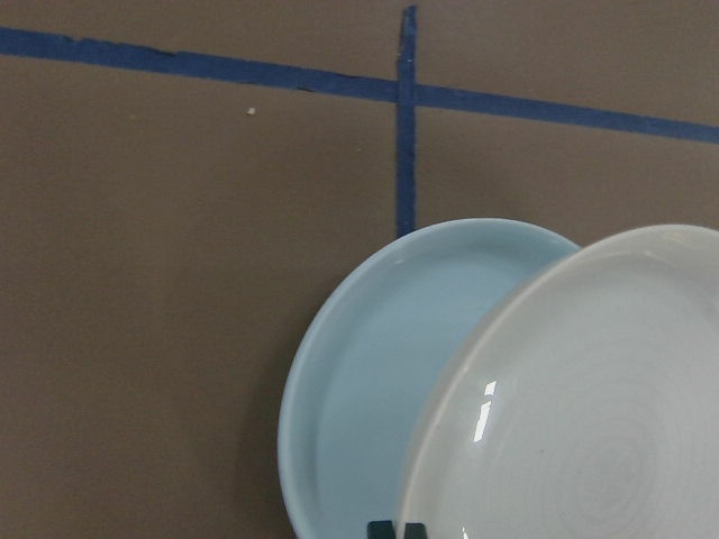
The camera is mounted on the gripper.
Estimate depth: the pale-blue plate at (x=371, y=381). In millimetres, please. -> 228
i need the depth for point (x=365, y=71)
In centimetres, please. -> 22.9
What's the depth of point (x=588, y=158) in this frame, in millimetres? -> 268
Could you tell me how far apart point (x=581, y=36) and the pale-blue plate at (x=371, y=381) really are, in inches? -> 7.9
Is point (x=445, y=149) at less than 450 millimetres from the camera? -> yes
